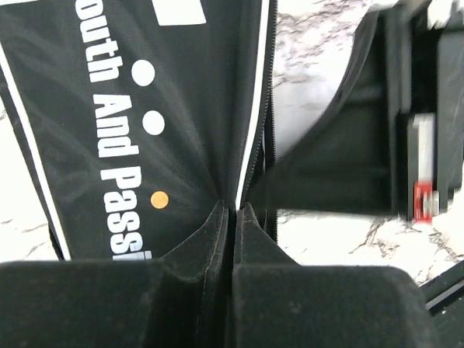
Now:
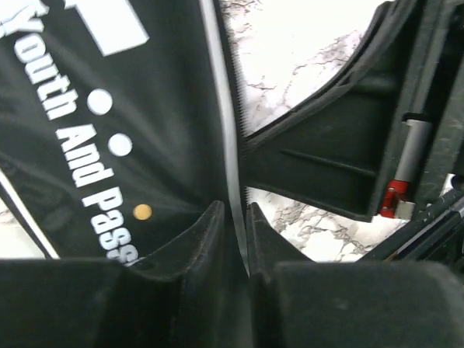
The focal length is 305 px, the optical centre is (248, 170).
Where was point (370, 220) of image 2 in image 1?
moved
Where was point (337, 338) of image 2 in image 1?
on the gripper
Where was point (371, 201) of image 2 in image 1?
moved
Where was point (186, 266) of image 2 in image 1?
on the gripper
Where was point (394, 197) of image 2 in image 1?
moved
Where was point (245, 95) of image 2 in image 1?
hidden
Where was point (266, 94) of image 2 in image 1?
hidden
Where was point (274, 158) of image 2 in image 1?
moved
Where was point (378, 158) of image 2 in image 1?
moved
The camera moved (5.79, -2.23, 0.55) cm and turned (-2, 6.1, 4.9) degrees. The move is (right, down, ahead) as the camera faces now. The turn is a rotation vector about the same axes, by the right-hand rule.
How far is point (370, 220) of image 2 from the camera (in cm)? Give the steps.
In image 1: it moved, so can't triangulate
Estimated depth ≈ 14.4 cm
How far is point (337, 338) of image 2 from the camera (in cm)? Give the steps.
In image 1: it moves with the camera, so can't triangulate
Estimated depth ≈ 2.9 cm
